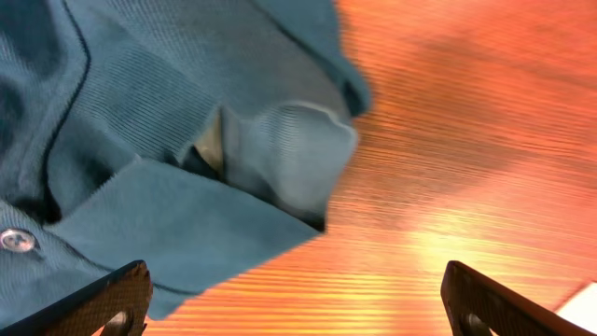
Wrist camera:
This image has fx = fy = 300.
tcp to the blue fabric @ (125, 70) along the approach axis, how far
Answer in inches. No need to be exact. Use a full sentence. Along the gripper's pointing direction, the blue fabric @ (125, 70) lies ahead of the fingertips by 4 inches.
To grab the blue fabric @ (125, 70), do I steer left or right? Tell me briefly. Measured against the claw, the blue fabric @ (125, 70) lies left.
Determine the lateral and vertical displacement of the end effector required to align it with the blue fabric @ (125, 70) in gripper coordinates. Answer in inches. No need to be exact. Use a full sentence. It's 4 inches to the left and 2 inches up in the gripper's frame.
